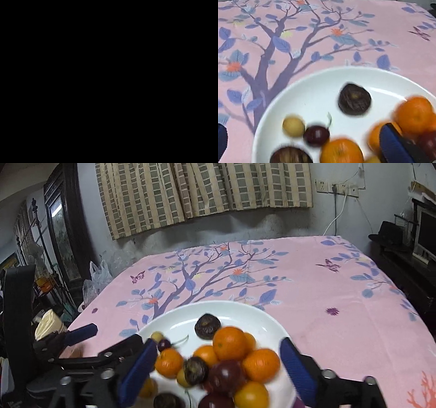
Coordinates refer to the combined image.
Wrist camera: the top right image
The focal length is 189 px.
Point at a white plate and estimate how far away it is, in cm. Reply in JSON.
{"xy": [321, 82], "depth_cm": 25.3}
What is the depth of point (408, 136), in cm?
17.3
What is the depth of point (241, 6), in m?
0.508
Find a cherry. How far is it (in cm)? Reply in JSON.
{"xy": [317, 134], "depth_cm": 18.6}
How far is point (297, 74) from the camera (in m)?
0.304
